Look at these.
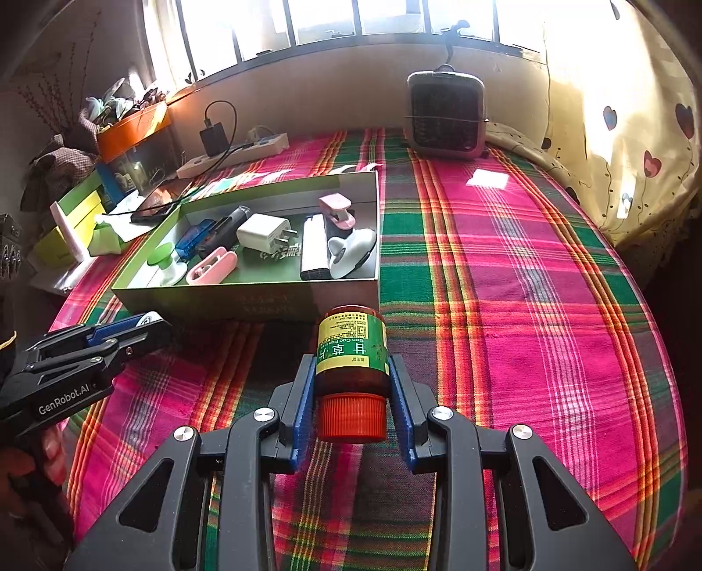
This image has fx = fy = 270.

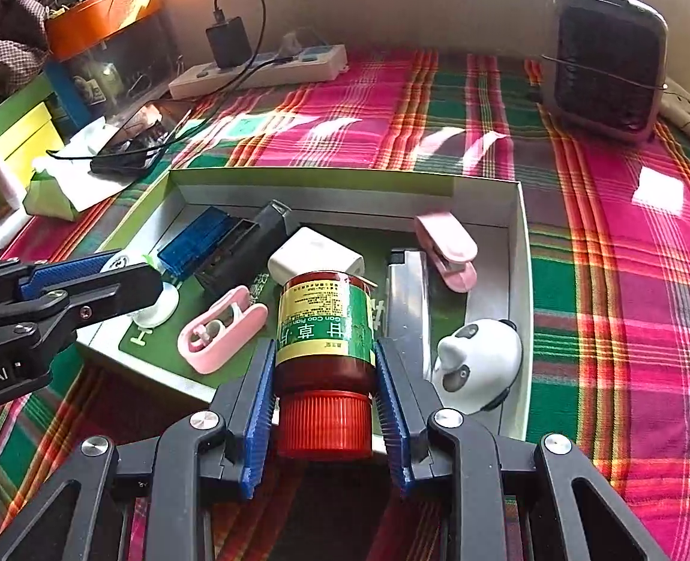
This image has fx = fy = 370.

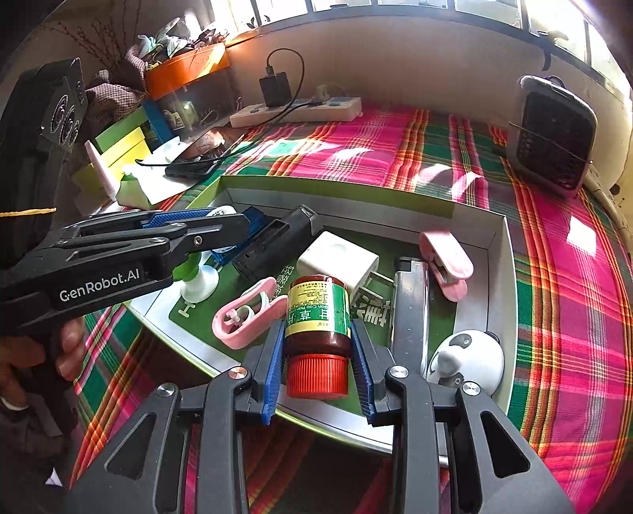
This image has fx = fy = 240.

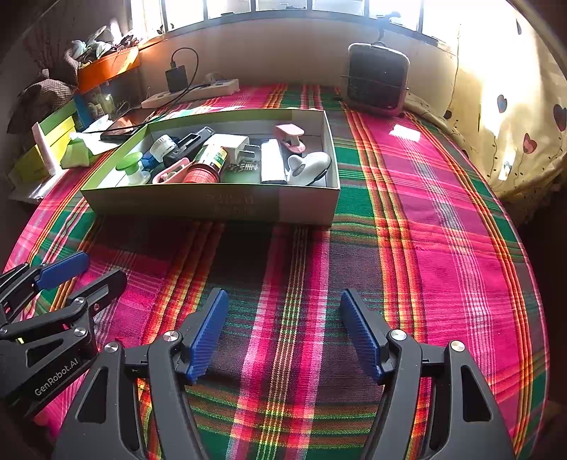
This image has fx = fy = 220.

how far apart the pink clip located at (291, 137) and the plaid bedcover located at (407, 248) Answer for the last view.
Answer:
0.150 m
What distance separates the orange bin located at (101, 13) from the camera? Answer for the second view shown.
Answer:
0.363 m
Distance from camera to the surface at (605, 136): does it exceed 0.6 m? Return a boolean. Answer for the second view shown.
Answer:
False
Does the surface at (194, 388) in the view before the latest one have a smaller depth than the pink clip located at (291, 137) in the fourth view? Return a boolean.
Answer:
True
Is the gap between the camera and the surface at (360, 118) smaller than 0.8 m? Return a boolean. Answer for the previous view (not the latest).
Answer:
True
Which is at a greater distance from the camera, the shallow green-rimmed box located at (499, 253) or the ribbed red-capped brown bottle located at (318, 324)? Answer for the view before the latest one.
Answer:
The shallow green-rimmed box
